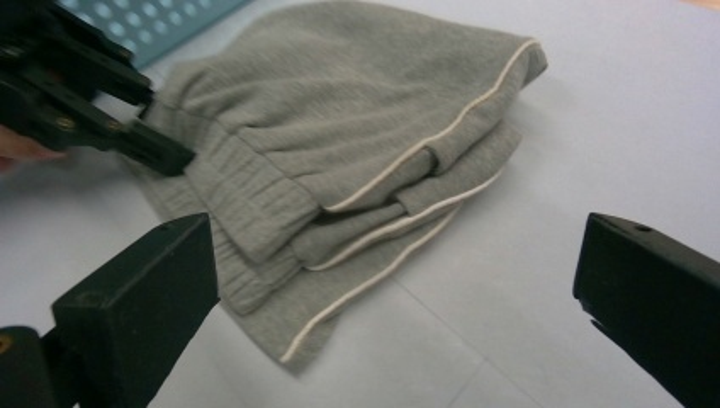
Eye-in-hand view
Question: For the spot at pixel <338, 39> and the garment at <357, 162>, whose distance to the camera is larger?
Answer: The spot at pixel <338, 39>.

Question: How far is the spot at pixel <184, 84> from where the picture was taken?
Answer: 21.5 centimeters.

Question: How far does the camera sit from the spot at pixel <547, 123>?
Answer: 23.1 centimeters.

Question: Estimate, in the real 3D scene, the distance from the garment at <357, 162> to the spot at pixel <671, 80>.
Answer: 21.4 centimeters.

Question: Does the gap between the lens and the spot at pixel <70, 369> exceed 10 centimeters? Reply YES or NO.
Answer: NO.

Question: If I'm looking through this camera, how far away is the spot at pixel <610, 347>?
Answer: 16.4 centimeters.

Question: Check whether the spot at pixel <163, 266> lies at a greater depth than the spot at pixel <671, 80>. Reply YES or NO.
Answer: NO.

